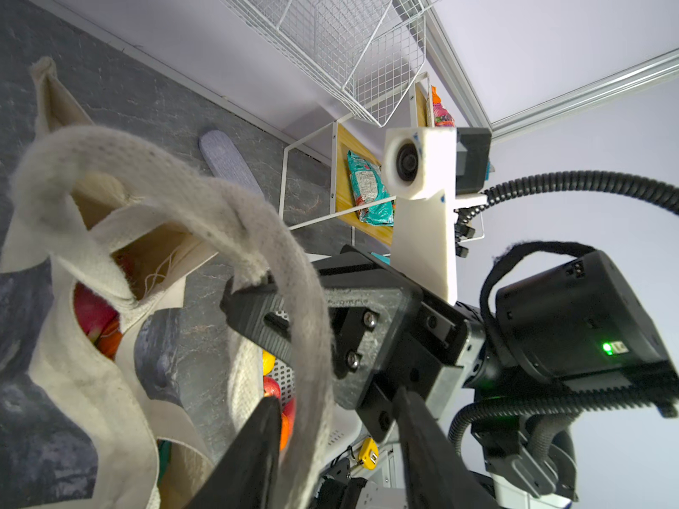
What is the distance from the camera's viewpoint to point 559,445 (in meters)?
0.20

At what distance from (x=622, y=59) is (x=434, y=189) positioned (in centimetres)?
75.4

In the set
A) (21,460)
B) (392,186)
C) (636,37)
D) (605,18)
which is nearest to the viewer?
(392,186)

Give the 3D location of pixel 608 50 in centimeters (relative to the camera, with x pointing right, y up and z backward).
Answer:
(51.2, 36.4, -54.9)

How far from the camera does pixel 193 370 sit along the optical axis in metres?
0.46

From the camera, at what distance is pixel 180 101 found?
1.660 ft

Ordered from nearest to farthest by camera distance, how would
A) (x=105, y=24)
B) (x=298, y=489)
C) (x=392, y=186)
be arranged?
(x=298, y=489) < (x=392, y=186) < (x=105, y=24)

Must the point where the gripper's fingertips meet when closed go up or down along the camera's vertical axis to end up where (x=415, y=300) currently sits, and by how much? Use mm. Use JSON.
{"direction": "up", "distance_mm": 29}

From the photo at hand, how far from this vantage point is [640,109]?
60.3 cm

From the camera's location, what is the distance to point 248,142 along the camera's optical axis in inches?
24.16

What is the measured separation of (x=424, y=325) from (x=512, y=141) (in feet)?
2.59

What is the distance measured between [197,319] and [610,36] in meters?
0.86

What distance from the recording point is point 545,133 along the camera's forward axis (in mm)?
703

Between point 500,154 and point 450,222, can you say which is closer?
point 450,222

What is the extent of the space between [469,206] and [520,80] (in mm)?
644

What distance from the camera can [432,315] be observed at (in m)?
0.14

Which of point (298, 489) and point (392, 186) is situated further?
point (392, 186)

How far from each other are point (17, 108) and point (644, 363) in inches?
24.40

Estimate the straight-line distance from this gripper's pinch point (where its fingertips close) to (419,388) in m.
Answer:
0.05

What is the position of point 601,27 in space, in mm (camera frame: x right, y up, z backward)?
(453, 367, -497)

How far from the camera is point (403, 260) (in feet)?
0.56

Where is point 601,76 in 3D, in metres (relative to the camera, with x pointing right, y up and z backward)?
(0.559, 0.355, -0.614)

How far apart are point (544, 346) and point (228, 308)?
17.0 centimetres

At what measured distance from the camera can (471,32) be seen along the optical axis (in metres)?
0.48

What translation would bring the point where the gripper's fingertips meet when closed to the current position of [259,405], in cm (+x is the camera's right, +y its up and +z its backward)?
(-2.2, 0.6, 0.6)

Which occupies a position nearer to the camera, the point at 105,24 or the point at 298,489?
the point at 298,489

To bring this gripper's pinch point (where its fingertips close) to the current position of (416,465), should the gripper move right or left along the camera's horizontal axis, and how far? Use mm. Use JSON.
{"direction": "right", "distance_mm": 20}
